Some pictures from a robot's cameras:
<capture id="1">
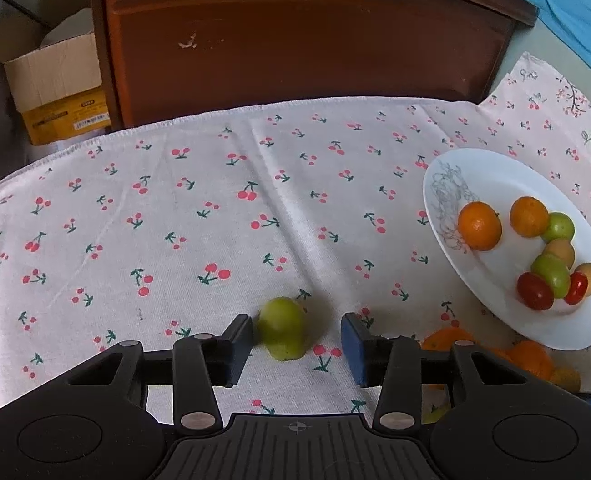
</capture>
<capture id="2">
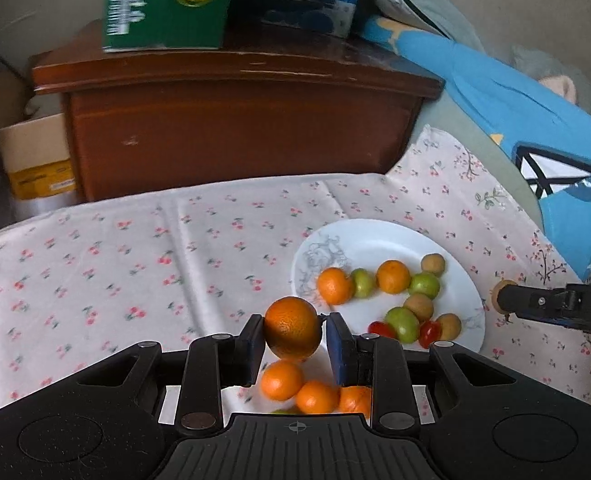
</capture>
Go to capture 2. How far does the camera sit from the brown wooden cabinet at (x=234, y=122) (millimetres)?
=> 361 mm.
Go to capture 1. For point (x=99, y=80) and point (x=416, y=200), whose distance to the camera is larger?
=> Point (x=99, y=80).
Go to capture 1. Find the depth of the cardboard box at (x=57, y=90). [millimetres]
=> 301 mm.
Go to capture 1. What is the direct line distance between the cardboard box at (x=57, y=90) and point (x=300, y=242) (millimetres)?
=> 349 mm.
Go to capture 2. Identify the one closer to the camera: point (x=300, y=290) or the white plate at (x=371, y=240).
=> Point (x=300, y=290).
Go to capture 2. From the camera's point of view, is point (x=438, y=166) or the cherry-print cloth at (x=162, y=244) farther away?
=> Point (x=438, y=166).
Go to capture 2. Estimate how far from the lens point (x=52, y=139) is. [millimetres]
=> 381 mm.
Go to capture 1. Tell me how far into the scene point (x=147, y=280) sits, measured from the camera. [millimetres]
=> 181 mm.
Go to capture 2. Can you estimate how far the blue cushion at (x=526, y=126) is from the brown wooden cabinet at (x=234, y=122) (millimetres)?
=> 341 mm.
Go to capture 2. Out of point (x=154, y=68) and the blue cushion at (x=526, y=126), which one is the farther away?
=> The blue cushion at (x=526, y=126).
